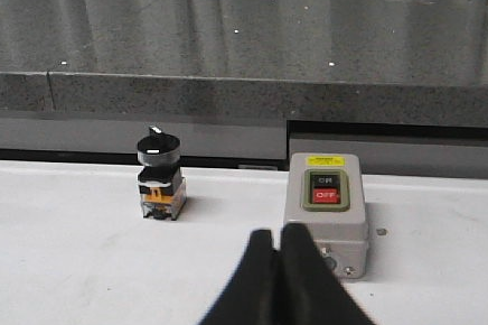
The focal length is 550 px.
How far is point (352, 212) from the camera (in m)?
0.383
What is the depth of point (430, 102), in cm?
48.2
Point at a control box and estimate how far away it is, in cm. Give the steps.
Position in the image: (326, 197)
Endpoints: (284, 216), (365, 216)
Size in pixels = 365 - 284 = 81 px
True size: about 5.5 cm
Distance = focal length * true size / size in pixels = 550 * 5.5 / 81 = 37.3 cm
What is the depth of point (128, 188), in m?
0.505
